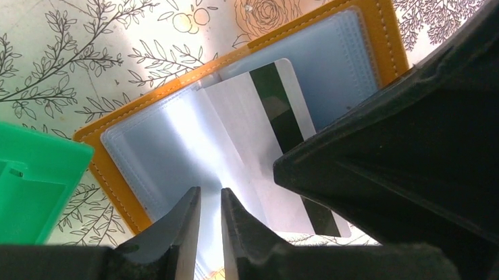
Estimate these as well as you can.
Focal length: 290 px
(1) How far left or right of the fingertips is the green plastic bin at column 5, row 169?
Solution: Left by 0.063 meters.
